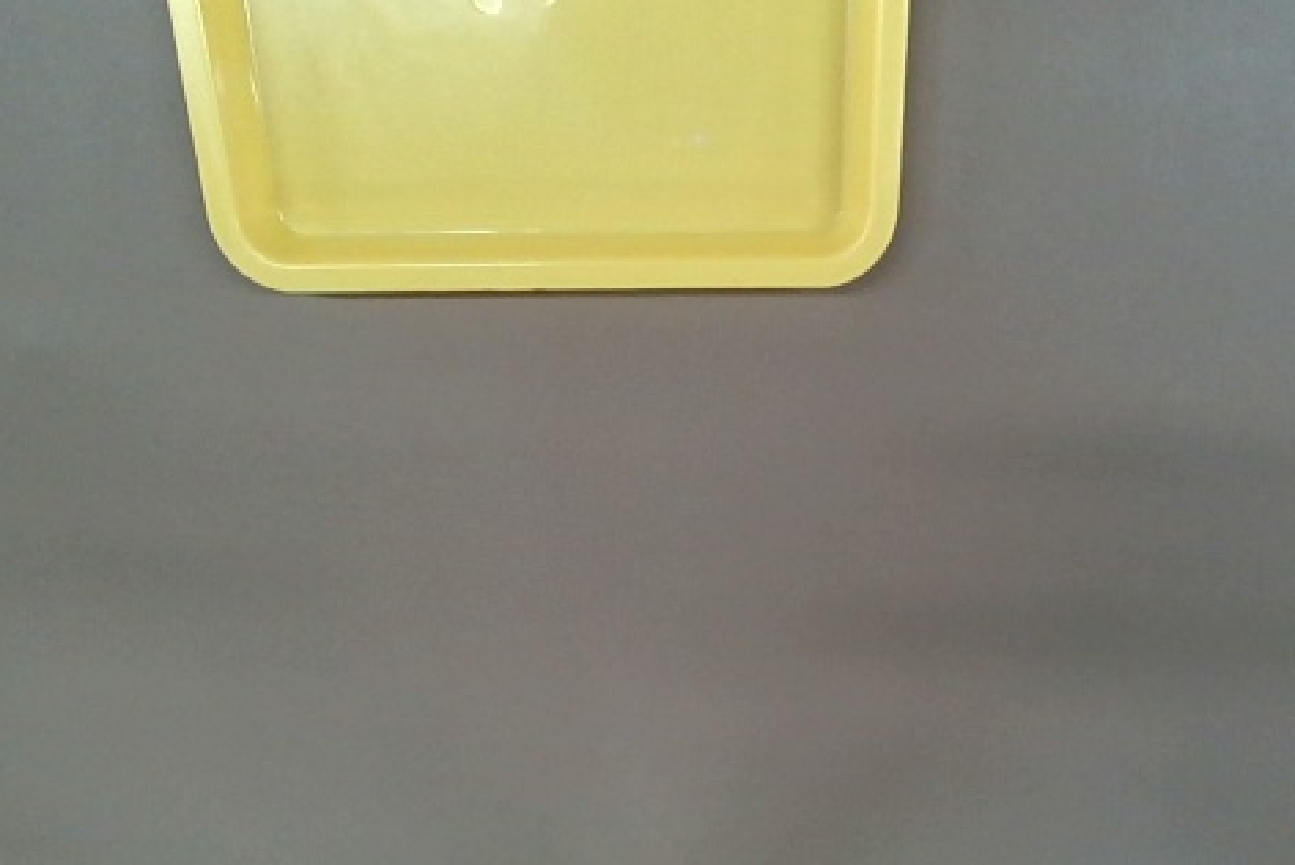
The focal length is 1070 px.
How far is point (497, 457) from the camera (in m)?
0.587
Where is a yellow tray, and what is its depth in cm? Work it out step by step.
Location: (451, 97)
Edge pixels: (187, 97), (901, 97)
Span in the image = 901 - 187 = 714 px
Real span ≈ 33.5 cm
Depth = focal length * real span / span in the image = 1070 * 33.5 / 714 = 50.2 cm
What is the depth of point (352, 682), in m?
0.640
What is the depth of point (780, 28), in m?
0.509
